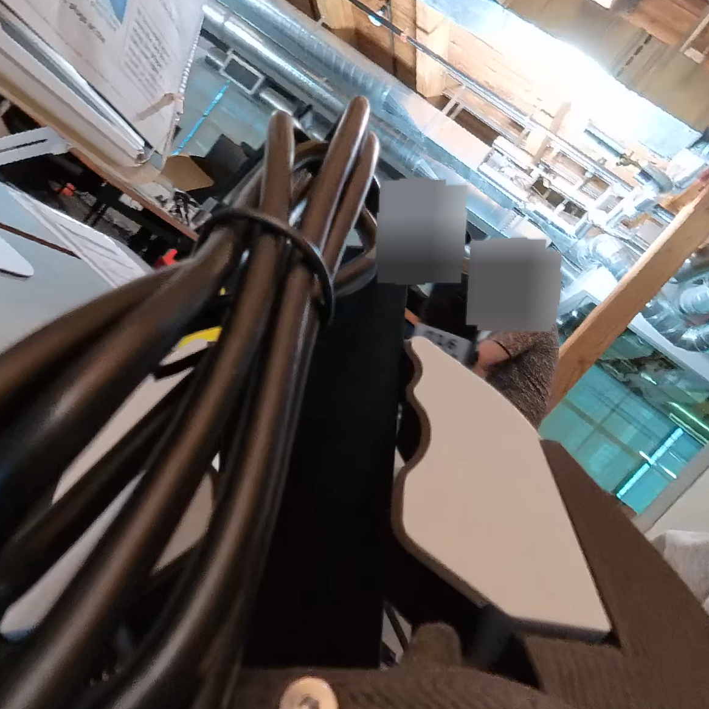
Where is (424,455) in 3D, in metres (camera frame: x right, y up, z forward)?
(0.012, -0.019, 0.088)

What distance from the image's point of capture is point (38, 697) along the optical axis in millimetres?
40

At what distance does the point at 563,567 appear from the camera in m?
0.07

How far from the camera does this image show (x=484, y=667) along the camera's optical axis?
0.07 m

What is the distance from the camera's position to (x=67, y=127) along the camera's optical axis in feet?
1.12

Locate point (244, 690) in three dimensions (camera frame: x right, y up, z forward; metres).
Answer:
(-0.012, -0.036, 0.049)

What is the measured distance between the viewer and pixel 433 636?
60mm

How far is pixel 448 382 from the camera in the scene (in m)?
0.11

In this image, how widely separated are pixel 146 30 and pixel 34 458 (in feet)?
1.49

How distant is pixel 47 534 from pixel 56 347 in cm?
2.2

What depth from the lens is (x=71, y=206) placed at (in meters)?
4.59

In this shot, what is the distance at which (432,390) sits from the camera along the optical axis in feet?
0.35

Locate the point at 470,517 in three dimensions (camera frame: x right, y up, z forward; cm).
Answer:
(1.8, -2.6, 7.7)

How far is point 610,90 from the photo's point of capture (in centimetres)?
261.8

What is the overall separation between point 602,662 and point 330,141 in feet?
0.33
